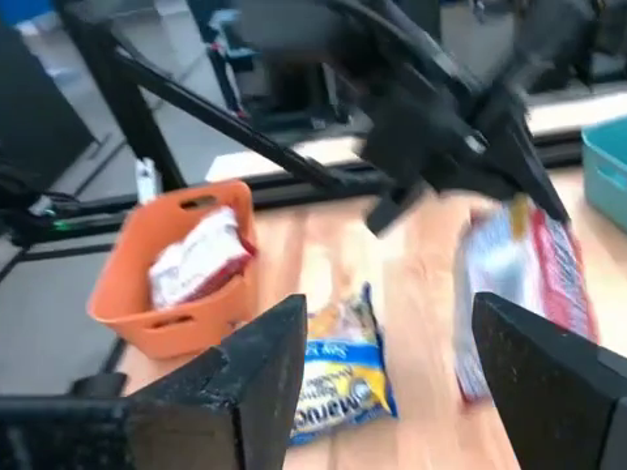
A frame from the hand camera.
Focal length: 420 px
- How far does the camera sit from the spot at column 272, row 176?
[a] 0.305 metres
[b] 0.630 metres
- b
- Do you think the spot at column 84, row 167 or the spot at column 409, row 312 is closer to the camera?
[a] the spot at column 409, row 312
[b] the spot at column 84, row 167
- a
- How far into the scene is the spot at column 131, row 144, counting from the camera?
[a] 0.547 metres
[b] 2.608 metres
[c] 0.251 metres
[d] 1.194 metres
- a
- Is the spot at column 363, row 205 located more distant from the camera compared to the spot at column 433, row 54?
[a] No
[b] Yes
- b
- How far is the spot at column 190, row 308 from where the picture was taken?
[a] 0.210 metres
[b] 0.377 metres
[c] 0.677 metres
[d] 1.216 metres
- b
